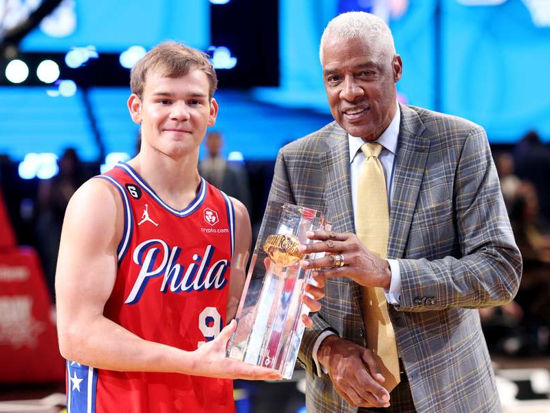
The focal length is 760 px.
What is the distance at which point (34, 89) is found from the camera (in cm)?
682

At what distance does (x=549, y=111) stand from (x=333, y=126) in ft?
23.7

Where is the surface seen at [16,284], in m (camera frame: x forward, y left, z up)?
(6.20, 2.12, -0.64)

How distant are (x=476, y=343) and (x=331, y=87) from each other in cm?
86

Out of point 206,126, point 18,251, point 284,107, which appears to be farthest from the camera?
point 284,107

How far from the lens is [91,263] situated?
183 cm

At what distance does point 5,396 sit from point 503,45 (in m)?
6.41

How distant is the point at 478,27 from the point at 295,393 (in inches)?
193

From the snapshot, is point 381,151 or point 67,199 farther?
point 67,199

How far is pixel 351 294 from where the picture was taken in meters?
2.17

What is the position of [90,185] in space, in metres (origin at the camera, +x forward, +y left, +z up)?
(1.88, 0.46, 0.05)

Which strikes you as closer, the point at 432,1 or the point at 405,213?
the point at 405,213

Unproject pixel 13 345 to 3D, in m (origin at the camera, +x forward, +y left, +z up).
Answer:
(6.18, 2.14, -1.14)

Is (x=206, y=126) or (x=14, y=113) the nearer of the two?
(x=206, y=126)

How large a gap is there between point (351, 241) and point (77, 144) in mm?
5662

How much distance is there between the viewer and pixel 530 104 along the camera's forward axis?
8841 millimetres

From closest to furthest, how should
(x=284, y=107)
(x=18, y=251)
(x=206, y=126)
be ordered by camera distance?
1. (x=206, y=126)
2. (x=18, y=251)
3. (x=284, y=107)

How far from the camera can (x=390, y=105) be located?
2.21 m

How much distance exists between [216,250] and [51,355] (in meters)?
4.65

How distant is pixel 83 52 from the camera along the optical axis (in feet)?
22.3

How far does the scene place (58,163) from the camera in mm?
6871

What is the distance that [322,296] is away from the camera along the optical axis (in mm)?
2012

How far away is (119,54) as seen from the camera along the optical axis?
23.1 feet
